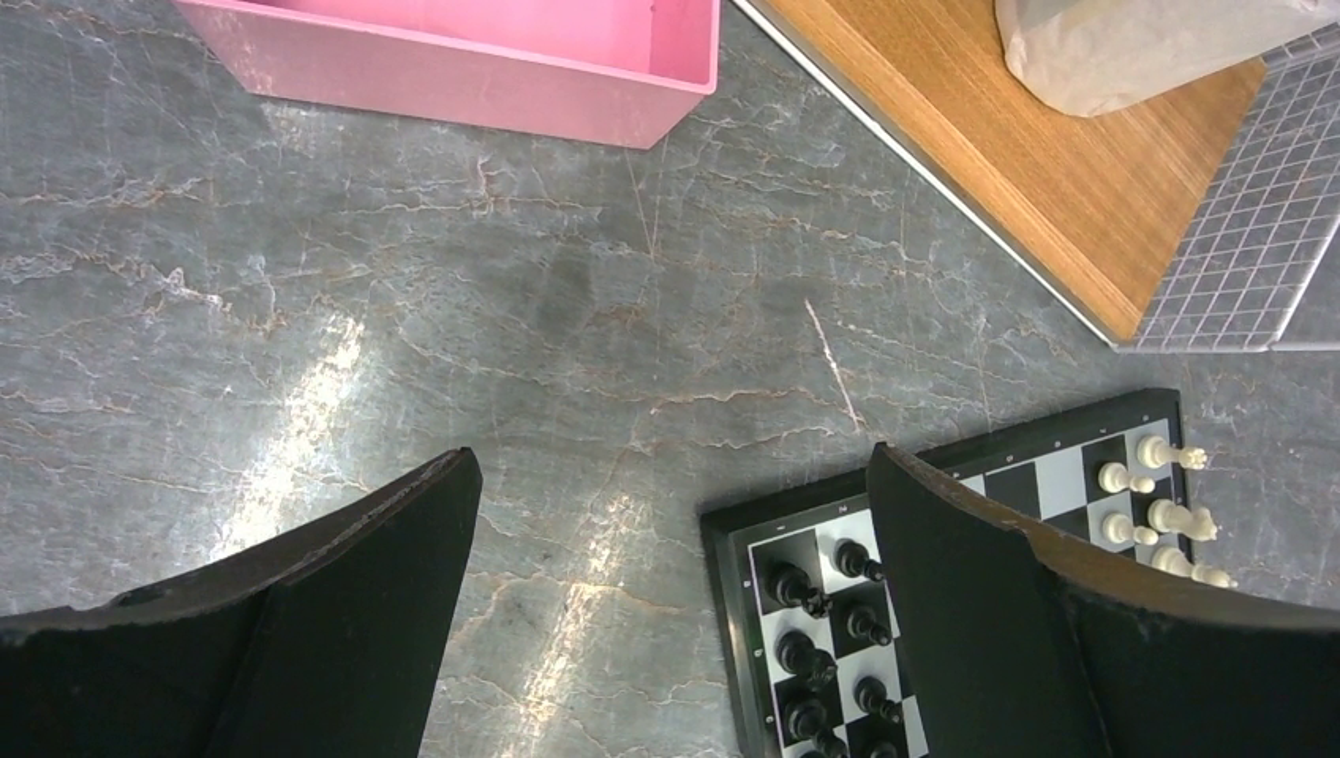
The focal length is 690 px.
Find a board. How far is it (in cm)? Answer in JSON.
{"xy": [1031, 465], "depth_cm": 34.1}
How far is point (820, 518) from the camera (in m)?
0.303
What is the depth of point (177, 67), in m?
0.230
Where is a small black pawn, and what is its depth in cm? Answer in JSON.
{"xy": [854, 561], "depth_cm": 30.4}
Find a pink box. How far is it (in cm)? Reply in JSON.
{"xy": [583, 70], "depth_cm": 20.3}
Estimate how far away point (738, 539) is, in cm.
28.9
